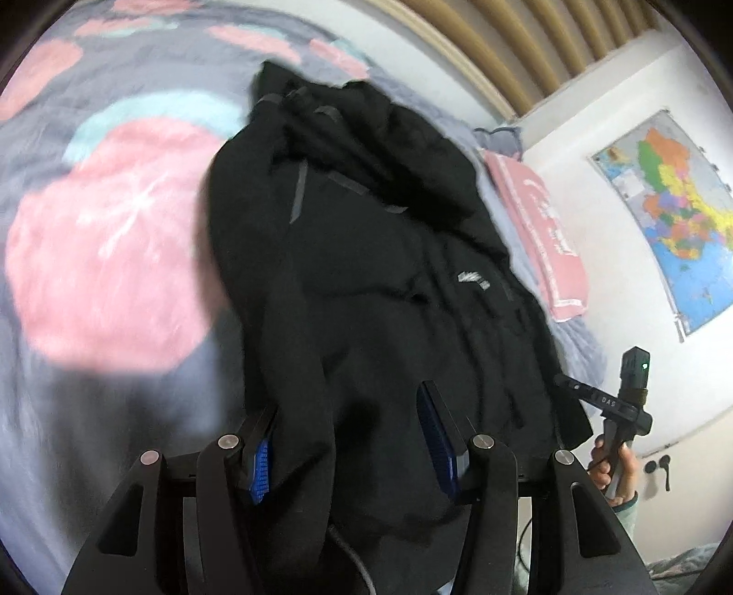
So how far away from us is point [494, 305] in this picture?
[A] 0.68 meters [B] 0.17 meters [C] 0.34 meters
C
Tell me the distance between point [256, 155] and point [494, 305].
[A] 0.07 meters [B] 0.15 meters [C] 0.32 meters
C
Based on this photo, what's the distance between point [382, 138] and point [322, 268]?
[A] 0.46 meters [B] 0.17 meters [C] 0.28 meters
B
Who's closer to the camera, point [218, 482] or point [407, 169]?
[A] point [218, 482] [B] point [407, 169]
A
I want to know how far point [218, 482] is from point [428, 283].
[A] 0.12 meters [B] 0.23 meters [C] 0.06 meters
B
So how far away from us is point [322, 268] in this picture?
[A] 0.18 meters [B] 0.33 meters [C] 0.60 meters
A
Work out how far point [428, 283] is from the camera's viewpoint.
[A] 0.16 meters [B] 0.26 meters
B
